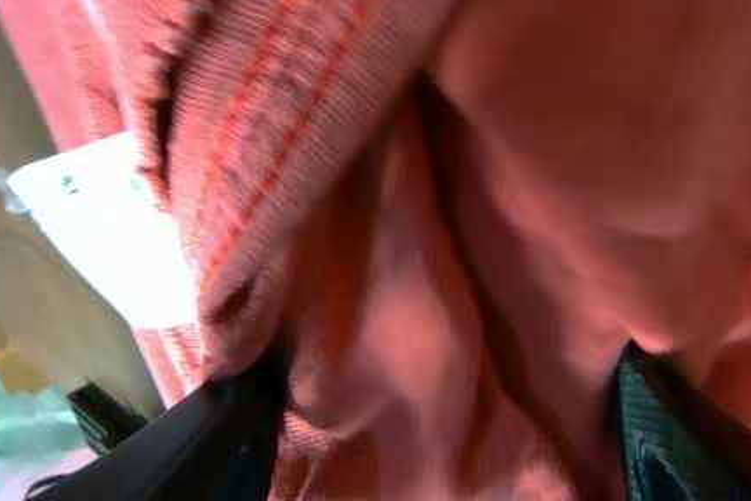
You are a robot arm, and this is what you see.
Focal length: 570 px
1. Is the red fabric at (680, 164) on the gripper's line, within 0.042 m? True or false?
false
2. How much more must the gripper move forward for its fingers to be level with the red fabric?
approximately 0.006 m
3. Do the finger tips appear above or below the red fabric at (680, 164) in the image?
below
